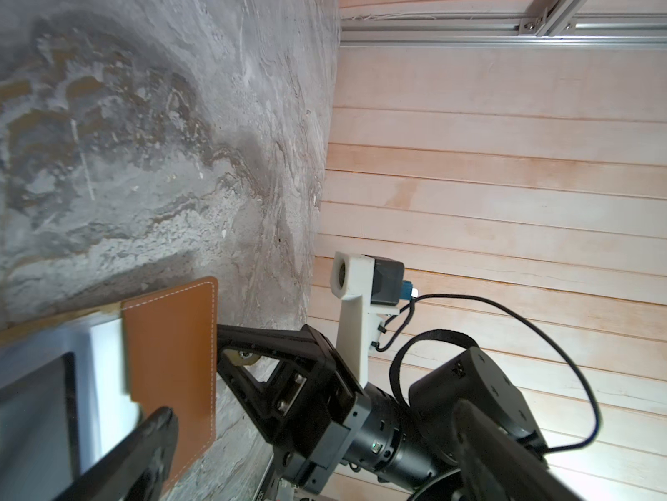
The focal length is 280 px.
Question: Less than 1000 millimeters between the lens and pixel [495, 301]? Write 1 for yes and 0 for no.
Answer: 1

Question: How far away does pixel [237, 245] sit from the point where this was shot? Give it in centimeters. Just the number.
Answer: 22.6

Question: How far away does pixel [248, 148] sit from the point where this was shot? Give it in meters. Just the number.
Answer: 0.225

